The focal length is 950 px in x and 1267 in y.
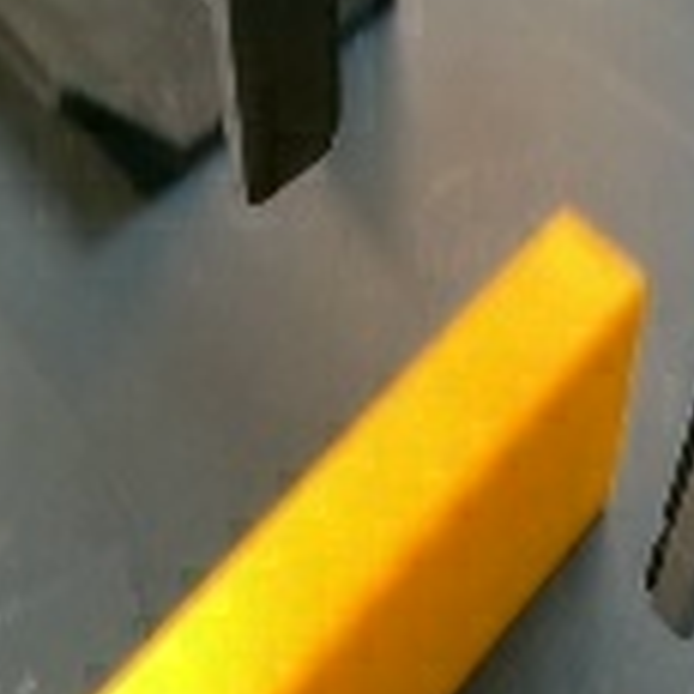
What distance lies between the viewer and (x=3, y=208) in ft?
0.875

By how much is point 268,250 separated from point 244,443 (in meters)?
0.046

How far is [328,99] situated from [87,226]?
102 mm

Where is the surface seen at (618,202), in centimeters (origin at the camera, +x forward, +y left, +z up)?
(24.7, -7.0, 2.8)

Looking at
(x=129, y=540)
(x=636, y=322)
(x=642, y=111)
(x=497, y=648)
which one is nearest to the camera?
(x=636, y=322)

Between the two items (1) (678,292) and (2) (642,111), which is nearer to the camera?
(1) (678,292)

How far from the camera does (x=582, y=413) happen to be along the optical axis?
0.166 metres

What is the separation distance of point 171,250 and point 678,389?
13.0cm

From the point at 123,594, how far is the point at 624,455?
112mm

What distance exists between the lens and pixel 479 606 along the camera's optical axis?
0.170 metres

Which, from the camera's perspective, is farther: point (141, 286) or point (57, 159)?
point (57, 159)

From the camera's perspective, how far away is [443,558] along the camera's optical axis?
149 mm

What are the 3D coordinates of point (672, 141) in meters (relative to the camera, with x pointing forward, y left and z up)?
(0.256, -0.088, 0.041)

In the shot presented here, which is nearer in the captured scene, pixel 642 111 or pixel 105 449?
pixel 105 449

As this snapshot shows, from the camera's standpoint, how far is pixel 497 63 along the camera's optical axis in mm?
278

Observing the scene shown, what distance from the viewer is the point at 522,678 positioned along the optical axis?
0.184 meters

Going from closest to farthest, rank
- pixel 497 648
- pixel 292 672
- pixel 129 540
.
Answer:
pixel 292 672
pixel 497 648
pixel 129 540

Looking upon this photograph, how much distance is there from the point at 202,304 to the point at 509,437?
0.113m

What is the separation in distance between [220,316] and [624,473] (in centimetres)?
10.2

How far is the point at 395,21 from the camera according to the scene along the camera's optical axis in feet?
0.957

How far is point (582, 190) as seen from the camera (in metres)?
0.250

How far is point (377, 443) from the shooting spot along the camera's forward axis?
0.150 metres

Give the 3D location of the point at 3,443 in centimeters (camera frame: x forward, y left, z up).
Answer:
(22.6, 8.0, -1.8)
